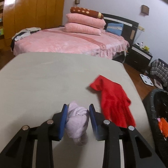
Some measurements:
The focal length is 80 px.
Q: Estimate the extra distance from the camera to the grey table @ x=36, y=84 compared with the crumpled pale pink cloth @ x=76, y=122. (Unit: mm)
A: 117 mm
Q: Estimate the extra distance from the camera to the pink bed @ x=69, y=42 compared with the red glove @ x=114, y=101. (Unit: mm)
A: 504 mm
Q: Estimate the extra distance from the camera to the point at x=34, y=24 compared with the point at x=11, y=100. (Unit: mm)
A: 1787 mm
Q: Estimate the extra distance from the camera to the point at x=118, y=51 compared with the point at x=87, y=66. (Unit: mm)
A: 915 mm
Q: Estimate the extra distance from the camera to the point at x=123, y=41 compared with the point at x=55, y=95. (Unit: mm)
A: 1192 mm
Q: Need depth of the point at x=108, y=48 from the camera. (Unit: mm)
A: 921 mm
Q: need distance the crumpled pale pink cloth @ x=76, y=122 to the pink bed @ x=69, y=42
(Unit: mm)
A: 755 mm
